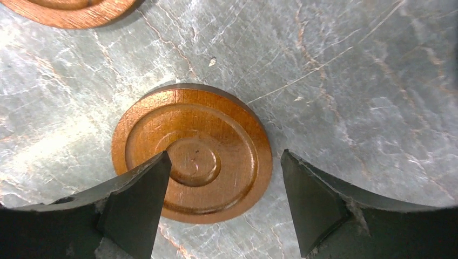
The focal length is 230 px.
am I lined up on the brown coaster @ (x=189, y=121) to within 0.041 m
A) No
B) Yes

B) Yes

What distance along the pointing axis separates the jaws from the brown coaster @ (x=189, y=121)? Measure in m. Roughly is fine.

0.02 m.

